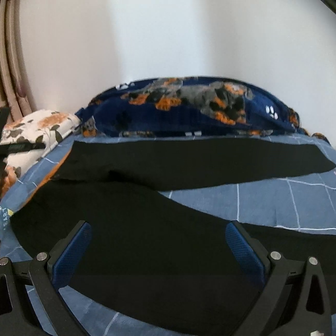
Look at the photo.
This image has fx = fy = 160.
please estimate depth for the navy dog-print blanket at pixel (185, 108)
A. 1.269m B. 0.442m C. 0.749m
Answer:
B
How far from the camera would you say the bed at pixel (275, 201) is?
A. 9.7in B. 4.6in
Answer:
A
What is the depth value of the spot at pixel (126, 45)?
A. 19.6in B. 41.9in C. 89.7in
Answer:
A
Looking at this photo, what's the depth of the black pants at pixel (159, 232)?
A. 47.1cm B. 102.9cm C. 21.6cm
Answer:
C
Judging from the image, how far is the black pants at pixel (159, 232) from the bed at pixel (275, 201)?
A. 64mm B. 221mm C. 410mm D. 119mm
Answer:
B
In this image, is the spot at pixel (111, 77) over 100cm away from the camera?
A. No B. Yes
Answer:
A
